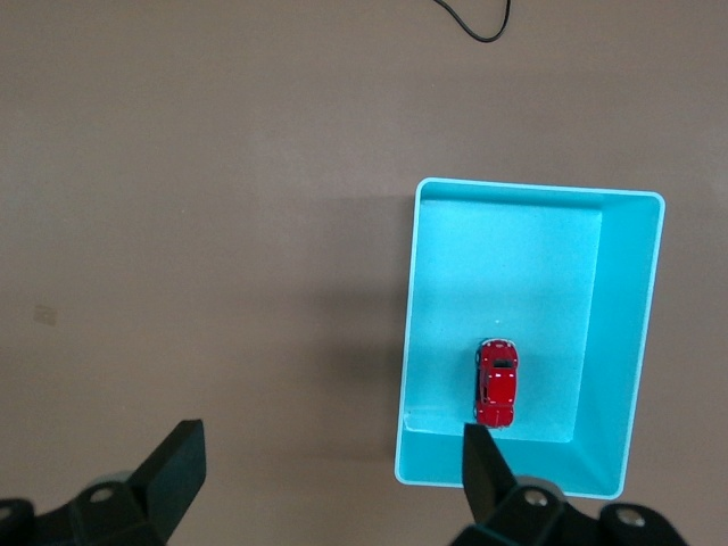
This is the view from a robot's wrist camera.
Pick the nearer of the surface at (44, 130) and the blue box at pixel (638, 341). The blue box at pixel (638, 341) is closest.
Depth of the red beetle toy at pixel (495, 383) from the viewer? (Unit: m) Its depth is about 0.490 m.
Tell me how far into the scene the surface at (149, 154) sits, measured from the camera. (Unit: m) The depth is 0.524 m.
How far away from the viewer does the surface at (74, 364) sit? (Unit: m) It's 0.560 m away.
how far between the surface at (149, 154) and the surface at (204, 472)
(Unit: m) About 0.478 m.
